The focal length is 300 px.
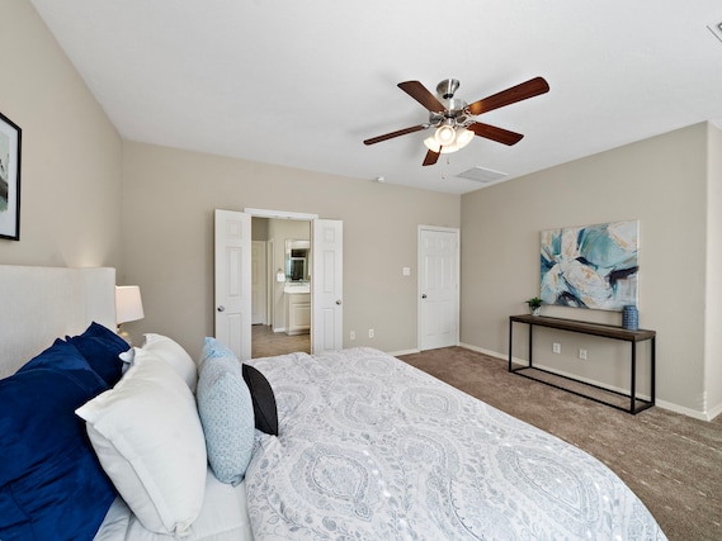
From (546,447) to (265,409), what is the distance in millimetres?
1197

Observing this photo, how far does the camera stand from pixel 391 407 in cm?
159

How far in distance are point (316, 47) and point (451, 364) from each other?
3.86 m

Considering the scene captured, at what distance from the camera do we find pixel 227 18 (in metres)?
1.60

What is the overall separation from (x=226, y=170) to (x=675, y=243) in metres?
4.69

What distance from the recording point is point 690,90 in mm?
2246

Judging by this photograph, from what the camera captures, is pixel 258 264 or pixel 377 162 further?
pixel 258 264

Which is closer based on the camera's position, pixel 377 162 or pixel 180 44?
pixel 180 44

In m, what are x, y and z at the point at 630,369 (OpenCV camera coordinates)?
(2.78, 1.03, 3.14)

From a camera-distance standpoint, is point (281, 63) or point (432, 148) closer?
point (281, 63)

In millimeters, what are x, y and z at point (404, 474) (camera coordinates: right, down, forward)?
(154, 734, 1079)

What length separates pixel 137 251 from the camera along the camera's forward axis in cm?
314

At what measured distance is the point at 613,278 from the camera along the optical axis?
3.26 meters

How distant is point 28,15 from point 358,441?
2557mm

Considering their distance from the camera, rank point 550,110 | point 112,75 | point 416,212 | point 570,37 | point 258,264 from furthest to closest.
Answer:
point 258,264 > point 416,212 > point 550,110 > point 112,75 > point 570,37

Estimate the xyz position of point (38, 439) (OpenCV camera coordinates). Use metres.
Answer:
(-0.77, 0.40, 0.71)

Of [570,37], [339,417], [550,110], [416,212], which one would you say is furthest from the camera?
[416,212]

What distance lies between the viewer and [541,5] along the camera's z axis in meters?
1.53

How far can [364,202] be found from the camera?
440cm

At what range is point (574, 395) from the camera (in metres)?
3.15

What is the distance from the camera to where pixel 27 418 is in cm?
70

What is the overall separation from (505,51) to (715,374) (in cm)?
344

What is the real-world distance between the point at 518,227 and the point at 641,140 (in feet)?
4.97
